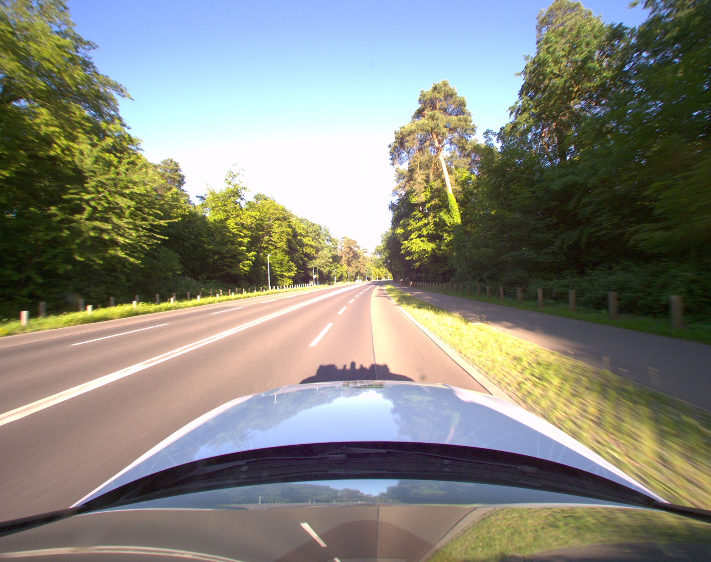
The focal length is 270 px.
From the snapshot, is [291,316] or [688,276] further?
[291,316]

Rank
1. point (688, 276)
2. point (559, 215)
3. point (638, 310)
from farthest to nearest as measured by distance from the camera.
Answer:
1. point (559, 215)
2. point (638, 310)
3. point (688, 276)

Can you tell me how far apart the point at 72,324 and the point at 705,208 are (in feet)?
61.6

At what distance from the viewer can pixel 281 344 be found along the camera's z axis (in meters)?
6.22

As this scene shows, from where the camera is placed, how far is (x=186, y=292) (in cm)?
2194

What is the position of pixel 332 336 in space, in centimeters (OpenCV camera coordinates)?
(-73, 150, 707)

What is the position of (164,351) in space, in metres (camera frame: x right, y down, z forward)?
(-4.27, 1.55, 5.79)

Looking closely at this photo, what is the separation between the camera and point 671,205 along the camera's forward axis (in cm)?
674

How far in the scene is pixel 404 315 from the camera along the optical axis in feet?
36.5

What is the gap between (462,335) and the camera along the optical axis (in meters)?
6.76

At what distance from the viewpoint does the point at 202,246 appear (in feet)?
107

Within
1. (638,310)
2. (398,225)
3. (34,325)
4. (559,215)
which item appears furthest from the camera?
(398,225)

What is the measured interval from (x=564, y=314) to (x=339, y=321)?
793 centimetres

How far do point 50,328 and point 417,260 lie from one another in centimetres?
3998

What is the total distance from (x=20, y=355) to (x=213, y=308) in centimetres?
924

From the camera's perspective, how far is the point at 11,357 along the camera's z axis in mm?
5397

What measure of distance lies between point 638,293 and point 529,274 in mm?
7127

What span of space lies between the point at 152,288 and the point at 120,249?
18.4 ft

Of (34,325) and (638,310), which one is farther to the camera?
(34,325)

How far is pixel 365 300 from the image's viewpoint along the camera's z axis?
18.9m

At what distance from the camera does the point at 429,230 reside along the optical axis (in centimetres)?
3534

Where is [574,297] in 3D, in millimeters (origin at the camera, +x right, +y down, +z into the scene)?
(7552, 644, 9390)

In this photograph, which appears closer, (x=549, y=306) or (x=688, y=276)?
(x=688, y=276)
